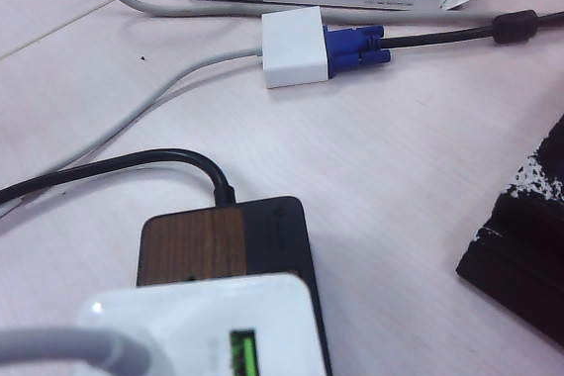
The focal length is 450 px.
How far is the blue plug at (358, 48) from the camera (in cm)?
28.0
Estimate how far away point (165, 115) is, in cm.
28.1
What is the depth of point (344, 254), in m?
0.206
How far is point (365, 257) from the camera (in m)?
0.204
